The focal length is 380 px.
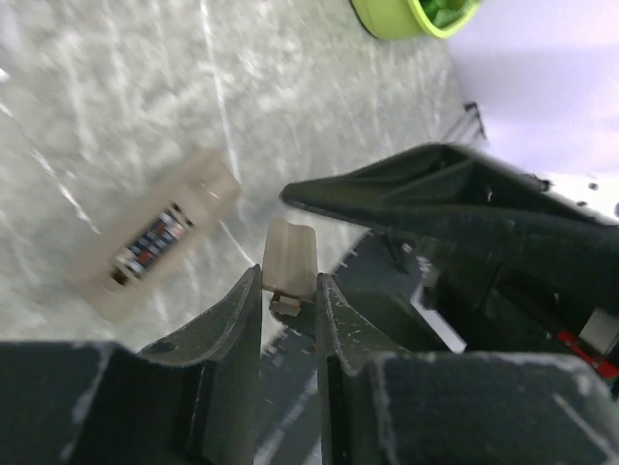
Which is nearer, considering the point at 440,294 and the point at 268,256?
the point at 268,256

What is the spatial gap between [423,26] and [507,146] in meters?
0.396

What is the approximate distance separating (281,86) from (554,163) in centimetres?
55.5

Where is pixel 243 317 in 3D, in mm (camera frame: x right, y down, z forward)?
(-17, 21, 97)

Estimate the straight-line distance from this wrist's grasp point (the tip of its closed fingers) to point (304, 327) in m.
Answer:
0.032

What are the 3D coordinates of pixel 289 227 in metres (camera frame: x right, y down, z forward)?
(-0.009, -0.004, 0.178)

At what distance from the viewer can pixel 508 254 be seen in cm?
12.4

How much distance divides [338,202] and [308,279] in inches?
1.30

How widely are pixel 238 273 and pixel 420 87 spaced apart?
0.396m

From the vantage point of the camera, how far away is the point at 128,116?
249 millimetres

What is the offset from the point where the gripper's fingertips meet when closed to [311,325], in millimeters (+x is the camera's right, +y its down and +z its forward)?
(8, 22, 19)

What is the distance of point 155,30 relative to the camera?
0.861 feet

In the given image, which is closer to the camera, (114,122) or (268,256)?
(268,256)

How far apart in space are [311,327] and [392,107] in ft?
1.269

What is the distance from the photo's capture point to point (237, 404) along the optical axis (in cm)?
9.0

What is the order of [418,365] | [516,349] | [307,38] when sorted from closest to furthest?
1. [418,365]
2. [516,349]
3. [307,38]

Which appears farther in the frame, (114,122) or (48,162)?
(114,122)

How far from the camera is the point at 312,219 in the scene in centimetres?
37.3

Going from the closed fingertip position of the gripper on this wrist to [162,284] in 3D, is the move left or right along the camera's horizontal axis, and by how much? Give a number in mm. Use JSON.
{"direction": "left", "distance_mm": 96}

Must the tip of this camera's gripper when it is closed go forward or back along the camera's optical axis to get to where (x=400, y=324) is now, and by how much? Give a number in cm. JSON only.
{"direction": "forward", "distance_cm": 3.0}

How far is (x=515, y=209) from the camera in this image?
140 millimetres

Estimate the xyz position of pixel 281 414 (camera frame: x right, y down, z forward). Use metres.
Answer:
(-0.023, 0.159, 0.336)

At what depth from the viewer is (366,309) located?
7.30 inches

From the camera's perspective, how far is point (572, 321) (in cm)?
13.3

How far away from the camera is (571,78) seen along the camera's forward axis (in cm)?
57.5

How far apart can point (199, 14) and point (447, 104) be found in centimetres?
43.7

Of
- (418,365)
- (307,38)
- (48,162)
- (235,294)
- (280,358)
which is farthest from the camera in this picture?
(307,38)
